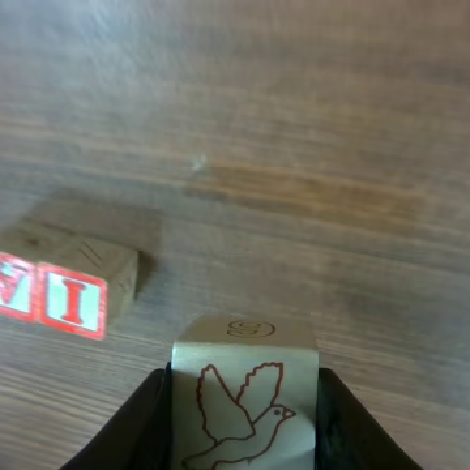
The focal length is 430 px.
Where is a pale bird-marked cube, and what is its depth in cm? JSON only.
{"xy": [243, 359], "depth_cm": 8.5}
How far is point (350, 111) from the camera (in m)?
0.150
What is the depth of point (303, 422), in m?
0.085
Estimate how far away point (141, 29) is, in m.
0.152
